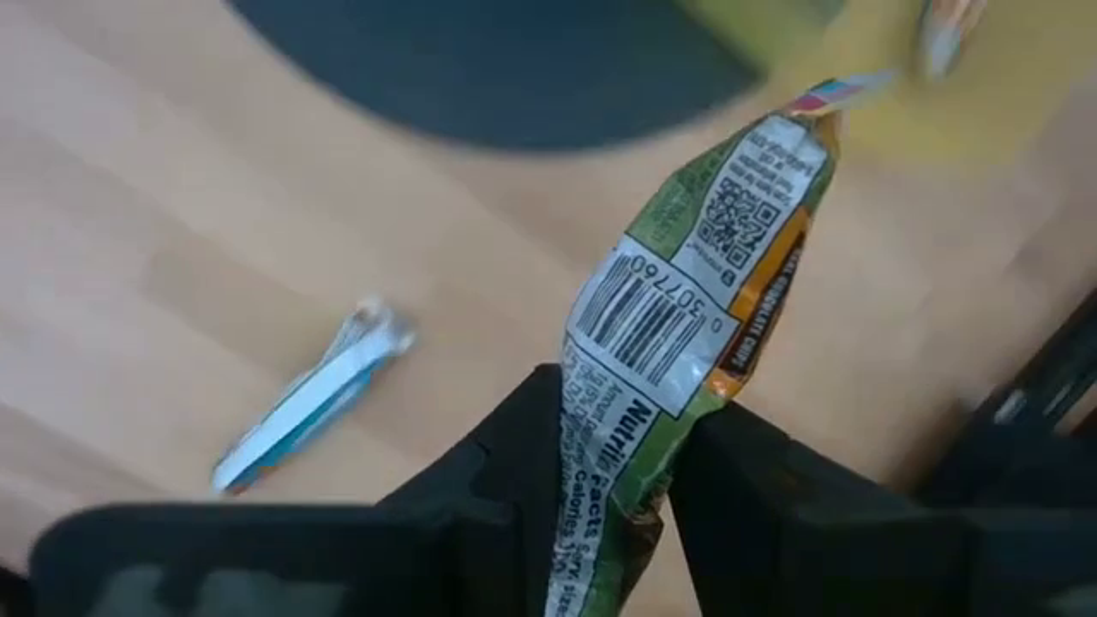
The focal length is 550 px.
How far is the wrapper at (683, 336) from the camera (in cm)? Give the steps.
Real span: about 2.9 cm
Edges: (582, 289), (752, 369)
Span in the image = sqrt((752 - 582)^2 + (369 - 289)^2) = 188 px
Depth = focal length * real span / span in the image = 550 * 2.9 / 188 = 8.5 cm
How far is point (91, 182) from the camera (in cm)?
28.7
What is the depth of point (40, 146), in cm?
28.3
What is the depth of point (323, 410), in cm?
29.0
